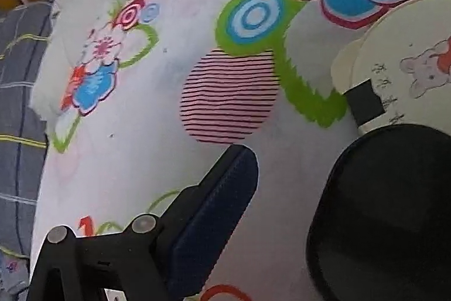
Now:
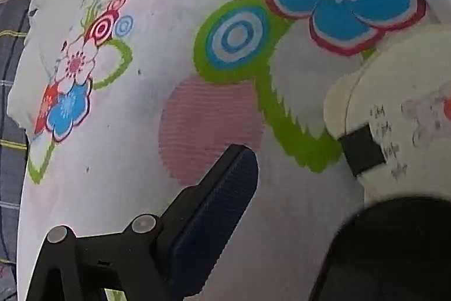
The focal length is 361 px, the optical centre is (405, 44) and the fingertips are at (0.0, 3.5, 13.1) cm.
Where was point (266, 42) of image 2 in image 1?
[282, 20]
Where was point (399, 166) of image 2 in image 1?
[397, 115]
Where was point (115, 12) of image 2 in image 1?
[142, 1]
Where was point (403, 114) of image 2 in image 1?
[401, 69]
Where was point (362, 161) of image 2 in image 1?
[365, 113]
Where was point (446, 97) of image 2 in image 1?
[439, 53]
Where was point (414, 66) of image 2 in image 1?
[411, 28]
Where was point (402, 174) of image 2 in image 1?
[399, 121]
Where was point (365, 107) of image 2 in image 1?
[368, 66]
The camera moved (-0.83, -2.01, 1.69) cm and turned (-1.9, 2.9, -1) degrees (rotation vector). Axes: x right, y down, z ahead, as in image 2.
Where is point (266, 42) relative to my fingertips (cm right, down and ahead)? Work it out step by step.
In image 1: (282, 20)
Lens distortion: small
With the camera's turn undone = (282, 20) rotated by (1.9, -2.9, 1) degrees = (261, 5)
Parallax in y = 5 - 42 = -37 px
Pixels from centre = 5 - 44 = -39 px
Depth = (focal length × move down - pixels from centre × move ahead) / parallax = (361 × (-2.01) - (-39) × 1.69) / (-37) = (-725.61 - (-65.91)) / (-37) = -659.7 / (-37) = 17.8 cm
Right of the camera ≈ -7.2 cm
Down from the camera ≈ -0.1 cm
From the fingertips = (right, down, depth) - fingertips = (-7.2, -0.1, 17.8) - (0.0, 3.5, 13.1) = (-7.2, -3.6, 4.7) cm
Would closing now pinch that exact spot? no
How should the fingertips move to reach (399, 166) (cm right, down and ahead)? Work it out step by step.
In image 1: (397, 115)
Lens distortion: small
With the camera's turn undone = (397, 115) rotated by (1.9, -2.9, 1) degrees = (378, 102)
Parallax in y = 102 - 166 = -64 px
Pixels from centre = 102 - 44 = 58 px
Depth = (focal length × move down - pixels from centre × move ahead) / parallax = (361 × (-2.01) - 58 × 1.69) / (-64) = (-725.61 - 98.02) / (-64) = -823.63 / (-64) = 12.9 cm
Right of the camera ≈ -0.2 cm
Down from the camera ≈ 4.6 cm
From the fingertips = (right, down, depth) - fingertips = (-0.2, 4.6, 12.9) - (0.0, 3.5, 13.1) = (-0.2, 1.1, -0.2) cm
Would closing now pinch that exact spot? maybe
